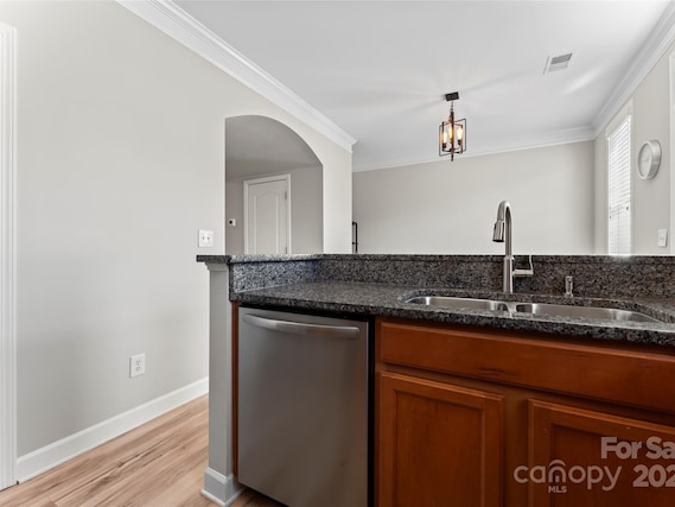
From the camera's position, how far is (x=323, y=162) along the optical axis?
3850 millimetres

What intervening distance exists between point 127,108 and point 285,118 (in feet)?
5.15

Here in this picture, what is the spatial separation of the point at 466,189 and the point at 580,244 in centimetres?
164

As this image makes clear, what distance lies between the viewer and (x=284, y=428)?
115cm

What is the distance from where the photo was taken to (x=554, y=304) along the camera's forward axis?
1.17m

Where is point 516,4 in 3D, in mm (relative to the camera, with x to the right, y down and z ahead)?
(1121, -1557, 1965)

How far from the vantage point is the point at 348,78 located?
2.85 m

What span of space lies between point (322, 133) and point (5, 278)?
122 inches

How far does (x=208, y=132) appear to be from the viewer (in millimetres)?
2317

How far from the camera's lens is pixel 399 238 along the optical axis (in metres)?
5.22

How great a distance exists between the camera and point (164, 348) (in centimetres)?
201

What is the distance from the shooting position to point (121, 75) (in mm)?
1794

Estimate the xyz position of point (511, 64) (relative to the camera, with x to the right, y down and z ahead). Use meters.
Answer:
(1.45, -1.57, 2.61)

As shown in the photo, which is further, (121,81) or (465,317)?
(121,81)

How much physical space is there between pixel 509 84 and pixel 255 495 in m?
3.61

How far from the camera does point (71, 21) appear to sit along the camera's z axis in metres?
1.58

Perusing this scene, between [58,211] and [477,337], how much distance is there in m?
1.87

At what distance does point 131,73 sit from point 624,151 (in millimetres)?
4183

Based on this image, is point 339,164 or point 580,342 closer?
point 580,342

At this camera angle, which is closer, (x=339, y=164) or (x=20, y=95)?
(x=20, y=95)

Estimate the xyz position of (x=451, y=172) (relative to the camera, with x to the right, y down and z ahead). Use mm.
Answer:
(1754, -1241, 4853)

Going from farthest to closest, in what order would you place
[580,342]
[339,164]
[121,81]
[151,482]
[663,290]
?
[339,164] → [121,81] → [151,482] → [663,290] → [580,342]

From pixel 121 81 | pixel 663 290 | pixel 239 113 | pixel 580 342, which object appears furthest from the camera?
pixel 239 113
